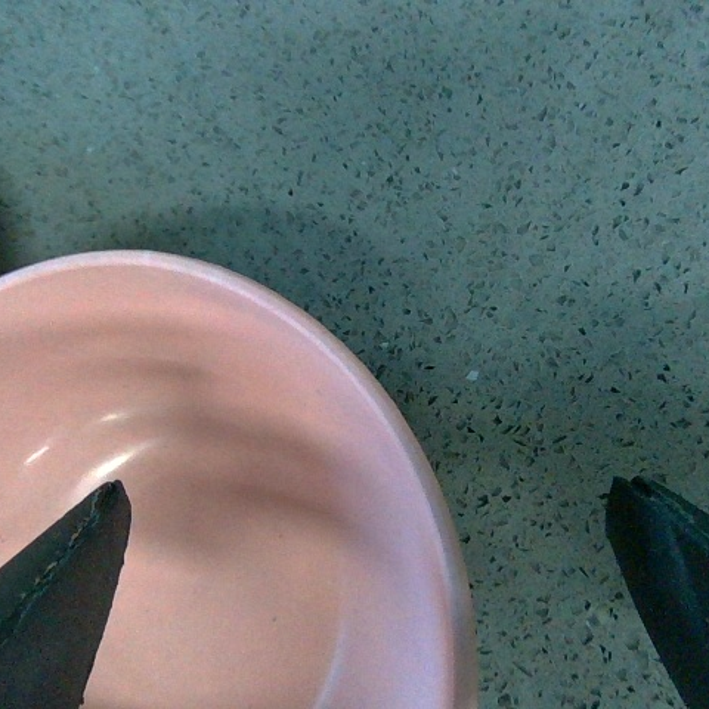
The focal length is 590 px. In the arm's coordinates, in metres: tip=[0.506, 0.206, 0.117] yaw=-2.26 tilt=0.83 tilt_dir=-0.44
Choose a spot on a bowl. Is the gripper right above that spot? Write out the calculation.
Bowl: at (293, 576)
Going straight down, the gripper lands at: (384, 505)
Error right in the picture ≈ -0.021 m
Error up in the picture ≈ -0.016 m
Picture right, in the arm's axes = (cos(yaw), sin(yaw)) = (cos(-2.26), sin(-2.26)) = (-0.636, -0.772)
Picture up, in the arm's axes = (-sin(yaw), cos(yaw)) = (0.772, -0.636)
Move = error right * picture right + error up * picture up = -0.021 * (-0.636, -0.772) + (-0.016) * (0.772, -0.636) = (0.001, 0.026) m
Goal = tip + move = (0.506, 0.206) + (0.001, 0.026) = (0.507, 0.232) m
Distance to move = sqrt(0.001^2 + 0.026^2) = 0.026 m
Lined up (within 0.02 m)? 0.026 >= 0.02, so no
